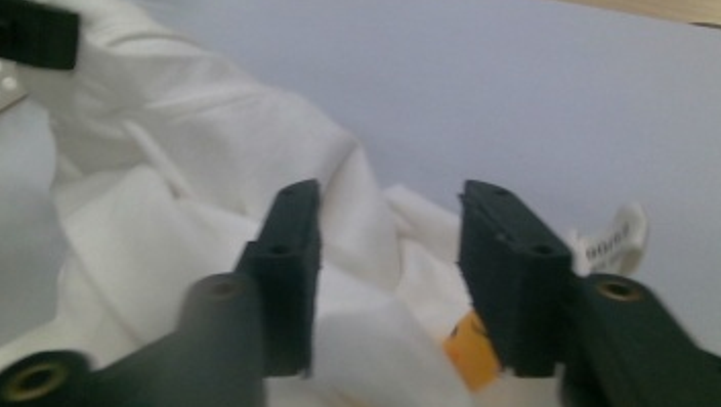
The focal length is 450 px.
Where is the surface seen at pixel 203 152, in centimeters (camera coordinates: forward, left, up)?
(18.4, 6.6, 2.1)

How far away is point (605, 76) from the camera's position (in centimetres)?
25.8

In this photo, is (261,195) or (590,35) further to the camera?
(590,35)

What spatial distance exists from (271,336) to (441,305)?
0.118 meters

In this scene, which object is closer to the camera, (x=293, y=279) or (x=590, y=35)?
(x=293, y=279)

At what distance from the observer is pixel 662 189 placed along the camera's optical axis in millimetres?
206

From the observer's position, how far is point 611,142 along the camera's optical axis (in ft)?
0.747

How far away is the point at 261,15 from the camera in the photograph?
0.365 m

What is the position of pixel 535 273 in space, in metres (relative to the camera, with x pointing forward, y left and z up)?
(0.074, -0.029, -0.011)

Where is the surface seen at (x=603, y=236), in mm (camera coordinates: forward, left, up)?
(190, -103, -14)

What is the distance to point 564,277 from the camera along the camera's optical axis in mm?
74

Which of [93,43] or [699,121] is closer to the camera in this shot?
[93,43]

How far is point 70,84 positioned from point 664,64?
30.6cm

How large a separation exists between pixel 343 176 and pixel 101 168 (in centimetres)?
10.7

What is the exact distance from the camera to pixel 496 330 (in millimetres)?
86

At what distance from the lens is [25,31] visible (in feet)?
0.495

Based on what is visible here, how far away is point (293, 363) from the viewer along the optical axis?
80 millimetres

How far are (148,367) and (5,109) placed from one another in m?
0.374

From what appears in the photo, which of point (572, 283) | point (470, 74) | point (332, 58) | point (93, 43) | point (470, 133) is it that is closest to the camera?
point (572, 283)

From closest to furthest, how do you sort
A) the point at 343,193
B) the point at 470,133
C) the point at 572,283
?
the point at 572,283 < the point at 343,193 < the point at 470,133

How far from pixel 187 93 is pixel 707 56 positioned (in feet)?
0.936

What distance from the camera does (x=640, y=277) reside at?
0.182m

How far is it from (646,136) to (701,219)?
0.053m
